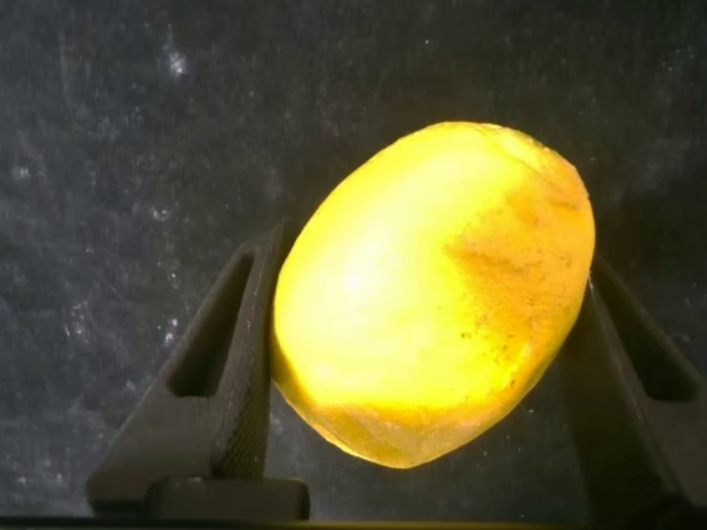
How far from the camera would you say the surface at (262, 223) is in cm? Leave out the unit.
13.0
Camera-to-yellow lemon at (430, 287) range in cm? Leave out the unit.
8.0
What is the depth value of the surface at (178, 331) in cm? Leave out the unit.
14.5
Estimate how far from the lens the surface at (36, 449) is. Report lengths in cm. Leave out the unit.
16.6
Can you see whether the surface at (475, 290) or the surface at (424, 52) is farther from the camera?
surface at (424, 52)
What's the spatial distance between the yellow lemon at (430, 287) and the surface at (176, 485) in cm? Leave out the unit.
4.7
